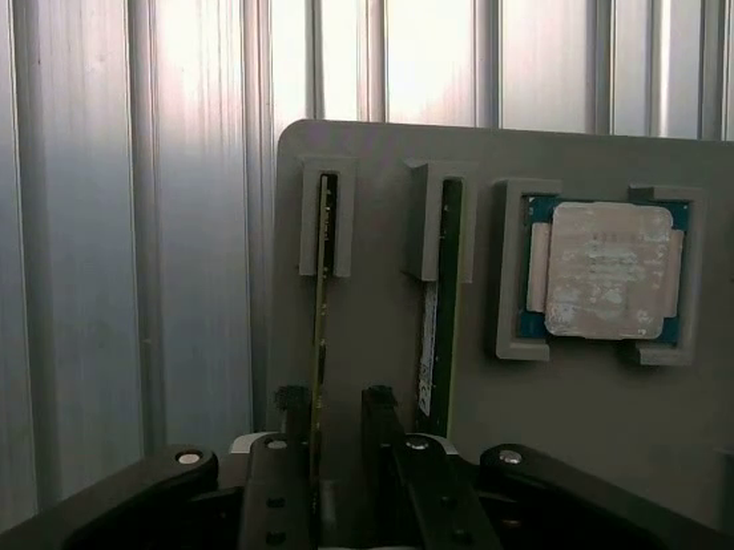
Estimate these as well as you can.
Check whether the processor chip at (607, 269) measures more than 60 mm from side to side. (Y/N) N
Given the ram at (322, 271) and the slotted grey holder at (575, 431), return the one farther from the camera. The slotted grey holder
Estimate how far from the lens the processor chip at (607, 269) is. 0.162 m
